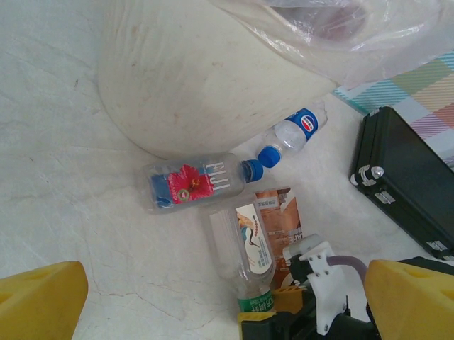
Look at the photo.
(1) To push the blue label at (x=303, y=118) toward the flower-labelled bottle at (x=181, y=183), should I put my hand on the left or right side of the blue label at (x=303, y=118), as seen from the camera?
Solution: Right.
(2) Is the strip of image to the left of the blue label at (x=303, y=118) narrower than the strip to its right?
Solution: No.
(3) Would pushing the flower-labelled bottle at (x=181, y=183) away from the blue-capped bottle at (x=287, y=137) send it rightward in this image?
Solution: No.
